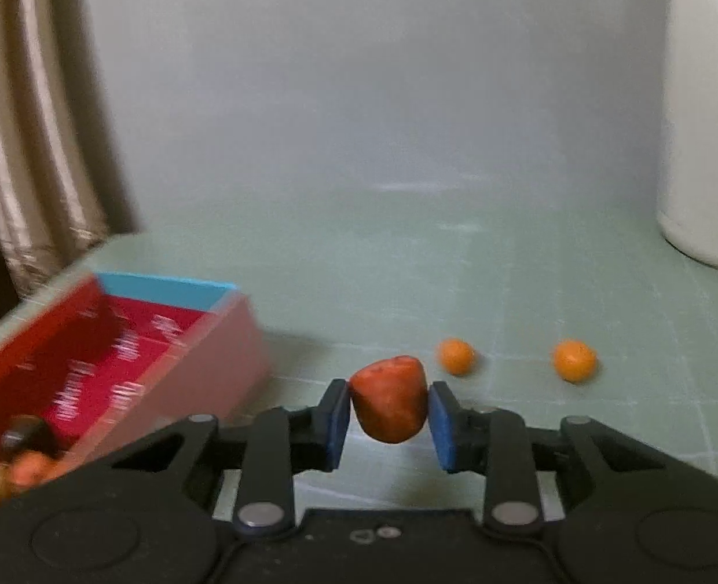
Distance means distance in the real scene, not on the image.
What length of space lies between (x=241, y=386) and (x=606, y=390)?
0.630 feet

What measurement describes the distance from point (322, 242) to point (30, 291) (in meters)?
0.56

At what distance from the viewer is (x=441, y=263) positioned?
32.5 cm

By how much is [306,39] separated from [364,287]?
0.941ft

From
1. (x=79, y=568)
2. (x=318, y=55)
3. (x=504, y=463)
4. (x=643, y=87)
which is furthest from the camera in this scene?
(x=318, y=55)

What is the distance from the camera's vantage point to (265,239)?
44.2 cm

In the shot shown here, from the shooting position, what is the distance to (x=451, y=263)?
0.32m

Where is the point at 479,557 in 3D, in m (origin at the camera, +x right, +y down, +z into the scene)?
(0.015, 0.035, 0.047)

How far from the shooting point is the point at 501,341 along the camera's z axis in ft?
0.77

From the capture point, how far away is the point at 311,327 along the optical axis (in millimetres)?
287

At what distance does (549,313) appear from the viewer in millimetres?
248

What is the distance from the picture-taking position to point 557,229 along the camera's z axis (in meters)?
0.34

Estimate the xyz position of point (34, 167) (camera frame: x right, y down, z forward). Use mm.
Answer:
(-527, -196, 527)

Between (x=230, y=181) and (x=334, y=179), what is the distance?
0.15m

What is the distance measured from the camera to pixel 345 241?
396 mm

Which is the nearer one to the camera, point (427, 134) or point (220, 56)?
point (427, 134)

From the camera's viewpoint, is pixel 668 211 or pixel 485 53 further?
pixel 485 53

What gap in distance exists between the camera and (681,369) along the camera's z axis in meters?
0.18

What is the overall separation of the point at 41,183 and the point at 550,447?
0.75 metres

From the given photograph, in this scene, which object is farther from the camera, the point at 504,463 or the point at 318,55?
the point at 318,55

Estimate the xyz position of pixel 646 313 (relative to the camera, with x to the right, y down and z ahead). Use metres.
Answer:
(0.178, 0.014, 0.224)

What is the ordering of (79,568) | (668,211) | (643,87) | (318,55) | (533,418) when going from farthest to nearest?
1. (318,55)
2. (643,87)
3. (668,211)
4. (533,418)
5. (79,568)

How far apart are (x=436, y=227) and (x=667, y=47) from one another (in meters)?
0.26
